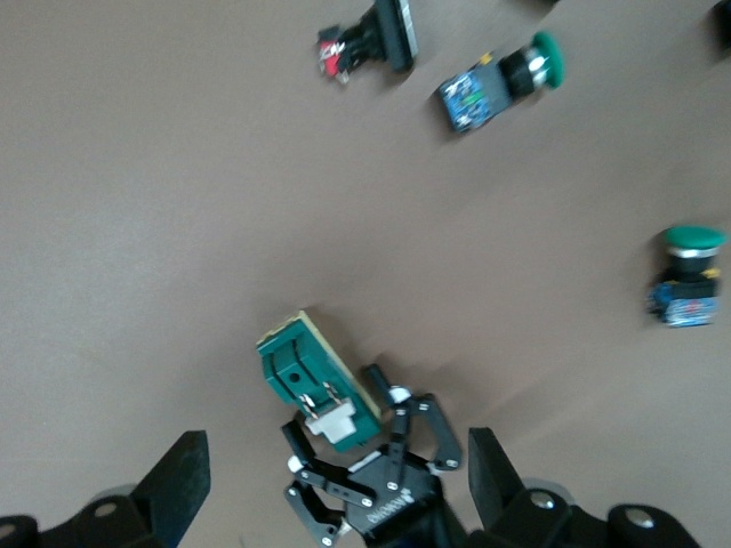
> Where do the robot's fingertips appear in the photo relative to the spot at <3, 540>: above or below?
above
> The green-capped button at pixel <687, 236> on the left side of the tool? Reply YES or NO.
NO
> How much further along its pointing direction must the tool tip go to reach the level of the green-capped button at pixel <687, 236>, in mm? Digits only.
174
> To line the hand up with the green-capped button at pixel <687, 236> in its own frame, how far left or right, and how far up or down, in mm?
right: 254 / up: 69
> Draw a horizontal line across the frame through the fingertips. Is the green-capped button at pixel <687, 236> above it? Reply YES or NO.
YES
